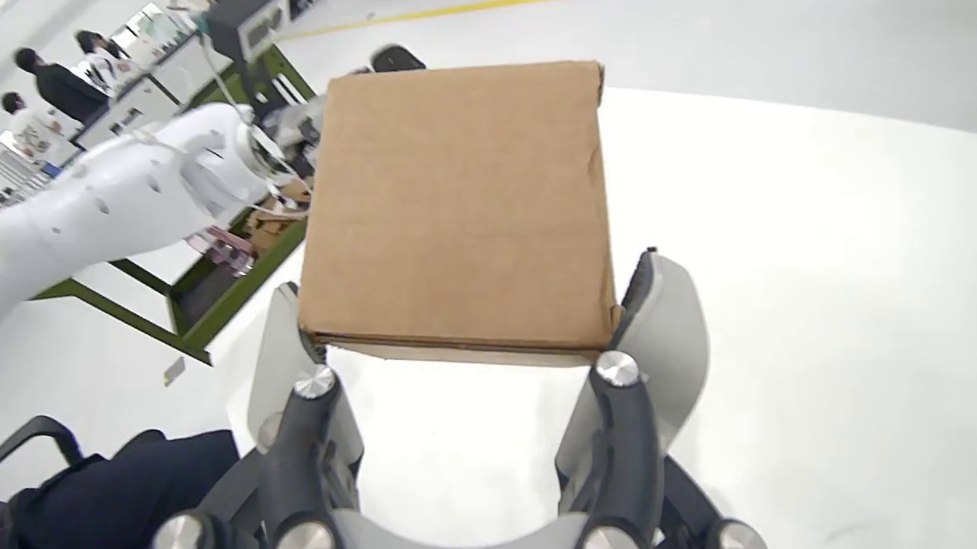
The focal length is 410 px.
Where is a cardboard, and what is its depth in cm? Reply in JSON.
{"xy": [456, 226], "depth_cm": 10.8}
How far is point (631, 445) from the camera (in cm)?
7.2
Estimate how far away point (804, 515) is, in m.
0.205
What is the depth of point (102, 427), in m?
1.722
